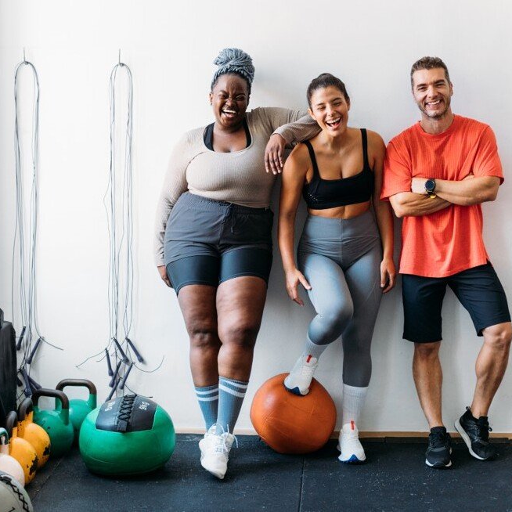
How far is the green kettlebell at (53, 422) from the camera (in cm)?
325.2
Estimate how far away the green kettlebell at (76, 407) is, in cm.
338.9
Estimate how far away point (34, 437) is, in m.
3.08
